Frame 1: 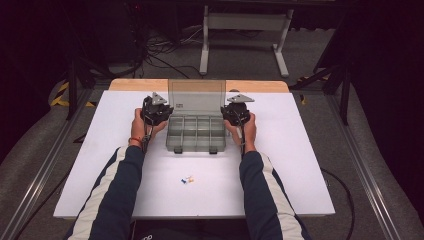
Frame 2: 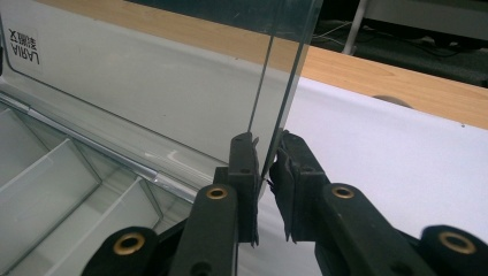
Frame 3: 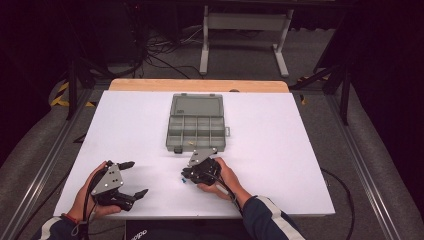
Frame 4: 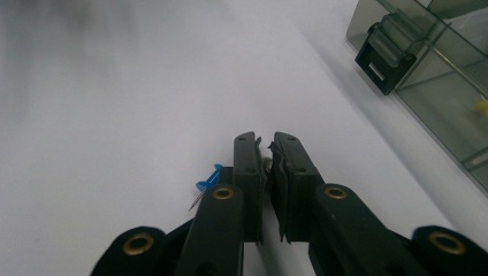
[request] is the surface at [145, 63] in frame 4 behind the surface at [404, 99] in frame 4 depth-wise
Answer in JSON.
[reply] {"value": true}
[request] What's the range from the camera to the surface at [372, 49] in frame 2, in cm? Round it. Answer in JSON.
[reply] {"value_cm": 151}
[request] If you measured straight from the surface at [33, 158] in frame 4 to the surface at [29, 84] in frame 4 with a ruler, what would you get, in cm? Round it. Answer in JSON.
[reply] {"value_cm": 5}
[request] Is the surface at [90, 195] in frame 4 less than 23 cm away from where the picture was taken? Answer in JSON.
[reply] {"value": true}
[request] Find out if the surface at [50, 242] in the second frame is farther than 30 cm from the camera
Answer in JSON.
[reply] {"value": false}
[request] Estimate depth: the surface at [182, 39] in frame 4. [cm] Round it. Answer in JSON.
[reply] {"value_cm": 16}
